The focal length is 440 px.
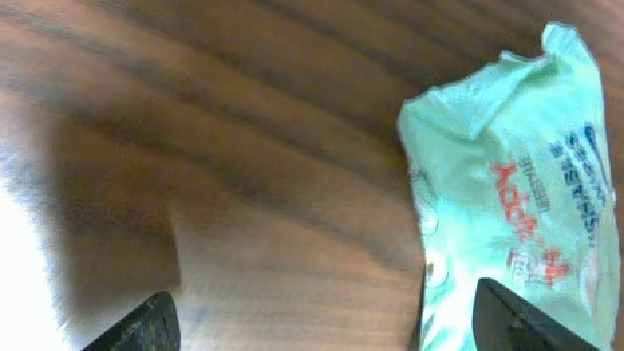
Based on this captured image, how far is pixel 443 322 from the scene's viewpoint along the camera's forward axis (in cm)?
12.8

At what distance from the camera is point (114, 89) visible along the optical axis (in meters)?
0.093

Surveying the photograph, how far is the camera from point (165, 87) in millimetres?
97

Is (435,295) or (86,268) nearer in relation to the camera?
(86,268)

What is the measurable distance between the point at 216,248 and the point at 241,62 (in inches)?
1.81

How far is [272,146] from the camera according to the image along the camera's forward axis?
11.0 cm

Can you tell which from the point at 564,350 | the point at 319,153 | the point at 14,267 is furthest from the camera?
the point at 319,153

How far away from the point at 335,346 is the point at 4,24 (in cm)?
11.3

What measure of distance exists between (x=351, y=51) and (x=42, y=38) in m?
0.070

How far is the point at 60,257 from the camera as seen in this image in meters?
0.095

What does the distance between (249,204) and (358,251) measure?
0.118 ft

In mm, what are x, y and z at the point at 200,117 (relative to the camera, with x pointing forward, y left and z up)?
(102, 26, 14)

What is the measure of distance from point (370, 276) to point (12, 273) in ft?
0.292

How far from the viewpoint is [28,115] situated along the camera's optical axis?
0.289 feet

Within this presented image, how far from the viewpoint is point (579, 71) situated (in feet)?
0.422

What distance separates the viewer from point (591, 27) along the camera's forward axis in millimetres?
148

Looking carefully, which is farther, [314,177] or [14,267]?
[314,177]

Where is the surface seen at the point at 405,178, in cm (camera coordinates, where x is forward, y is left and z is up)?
(12.8, -2.7, -0.1)

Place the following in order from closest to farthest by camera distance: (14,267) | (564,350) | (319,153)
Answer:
(564,350) < (14,267) < (319,153)

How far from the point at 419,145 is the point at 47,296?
0.320 ft

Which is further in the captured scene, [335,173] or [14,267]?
[335,173]

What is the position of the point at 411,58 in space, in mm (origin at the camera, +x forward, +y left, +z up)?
(121, -28, 33)

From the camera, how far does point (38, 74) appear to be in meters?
0.087
